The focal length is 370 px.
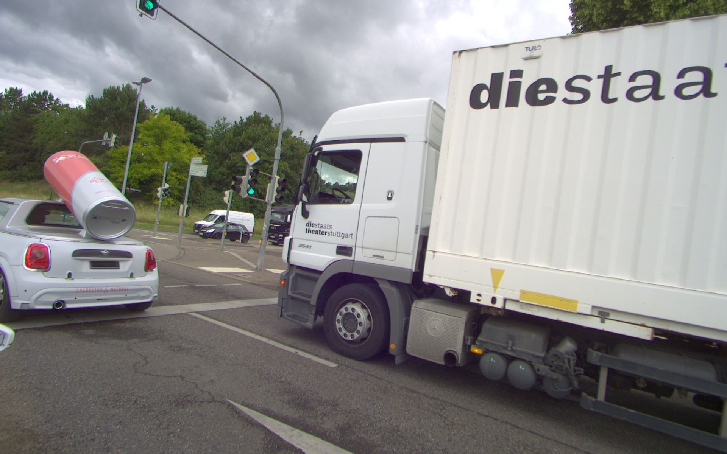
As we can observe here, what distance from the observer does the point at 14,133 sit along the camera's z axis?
54285 millimetres

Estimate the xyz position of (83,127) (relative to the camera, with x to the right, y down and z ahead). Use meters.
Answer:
(-35.06, -13.17, 46.49)

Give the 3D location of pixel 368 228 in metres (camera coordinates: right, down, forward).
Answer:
(0.04, -0.11, 4.71)

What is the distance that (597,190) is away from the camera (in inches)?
136

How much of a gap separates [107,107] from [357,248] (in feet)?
186

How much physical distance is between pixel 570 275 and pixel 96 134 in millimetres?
57399

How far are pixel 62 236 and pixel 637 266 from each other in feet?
20.4

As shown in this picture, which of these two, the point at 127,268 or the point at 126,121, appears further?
the point at 126,121

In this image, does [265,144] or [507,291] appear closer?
[507,291]

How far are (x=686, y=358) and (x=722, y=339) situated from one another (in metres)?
0.37

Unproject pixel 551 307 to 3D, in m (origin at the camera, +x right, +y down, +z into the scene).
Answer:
(1.78, 0.65, 3.58)

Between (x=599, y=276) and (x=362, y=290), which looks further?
(x=362, y=290)

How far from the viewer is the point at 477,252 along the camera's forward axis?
3.96 m

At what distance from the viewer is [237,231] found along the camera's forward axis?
2903 cm

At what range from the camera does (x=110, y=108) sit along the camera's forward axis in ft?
156

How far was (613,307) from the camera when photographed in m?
3.32

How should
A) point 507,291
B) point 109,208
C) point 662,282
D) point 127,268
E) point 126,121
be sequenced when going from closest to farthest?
point 662,282
point 507,291
point 109,208
point 127,268
point 126,121

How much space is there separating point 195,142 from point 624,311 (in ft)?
225

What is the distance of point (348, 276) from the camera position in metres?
4.76

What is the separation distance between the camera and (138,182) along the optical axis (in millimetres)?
45274

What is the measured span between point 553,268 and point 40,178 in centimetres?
7168

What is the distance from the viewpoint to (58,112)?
180ft

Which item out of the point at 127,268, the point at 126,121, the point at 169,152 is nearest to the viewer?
the point at 127,268
